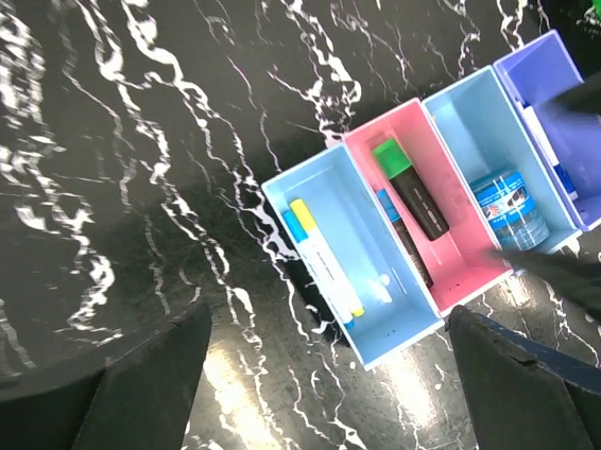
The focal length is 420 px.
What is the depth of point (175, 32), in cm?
38.0
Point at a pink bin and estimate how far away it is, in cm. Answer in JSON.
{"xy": [463, 273], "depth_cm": 40.7}
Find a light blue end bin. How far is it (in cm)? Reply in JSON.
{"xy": [401, 312], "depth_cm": 40.4}
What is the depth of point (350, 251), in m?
0.397
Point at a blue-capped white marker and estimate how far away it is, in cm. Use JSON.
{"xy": [307, 249], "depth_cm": 38.1}
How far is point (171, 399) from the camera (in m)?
0.113
